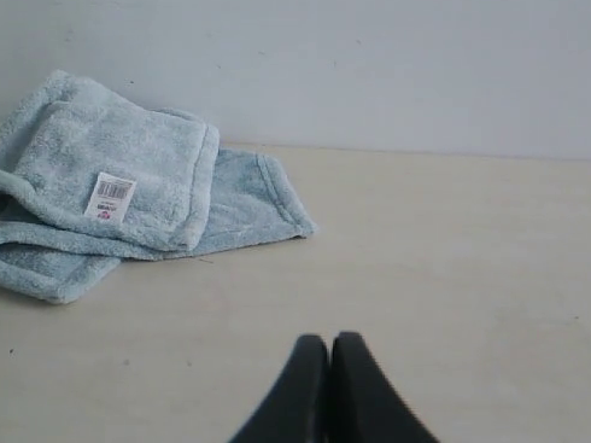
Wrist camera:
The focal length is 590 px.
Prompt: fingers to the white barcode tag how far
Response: It measures 0.406 m.

